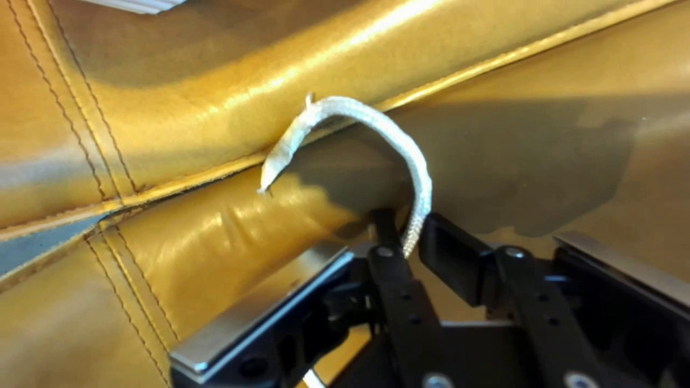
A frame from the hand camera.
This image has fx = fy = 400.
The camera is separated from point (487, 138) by 162mm.
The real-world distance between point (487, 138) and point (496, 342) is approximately 97mm.
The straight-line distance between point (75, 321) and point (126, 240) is 35mm.
